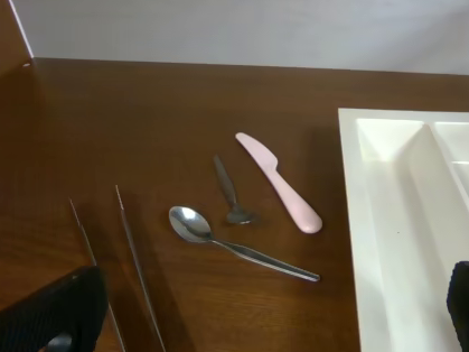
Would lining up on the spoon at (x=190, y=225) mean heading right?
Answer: No.
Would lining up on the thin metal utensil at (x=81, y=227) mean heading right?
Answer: No.
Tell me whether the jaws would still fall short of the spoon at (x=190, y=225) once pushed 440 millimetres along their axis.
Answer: No.
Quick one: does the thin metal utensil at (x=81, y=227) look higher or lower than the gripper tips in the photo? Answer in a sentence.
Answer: In the photo, the thin metal utensil at (x=81, y=227) appears higher than the gripper tips.
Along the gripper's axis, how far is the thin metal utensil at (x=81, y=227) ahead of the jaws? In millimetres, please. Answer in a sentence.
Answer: Counting only the direction the gripper points, the thin metal utensil at (x=81, y=227) is ahead of the jaw tips by 195 millimetres.
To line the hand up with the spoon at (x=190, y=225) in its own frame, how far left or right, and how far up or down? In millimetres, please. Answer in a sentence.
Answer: The sideways and vertical offset from the gripper's axis to the spoon at (x=190, y=225) is 80 millimetres to the left and 129 millimetres down.
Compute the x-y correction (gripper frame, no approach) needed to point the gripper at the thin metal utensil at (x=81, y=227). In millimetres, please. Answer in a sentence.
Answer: The alignment correction needed for the thin metal utensil at (x=81, y=227) in the gripper's frame is 181 millimetres to the left and 132 millimetres down.
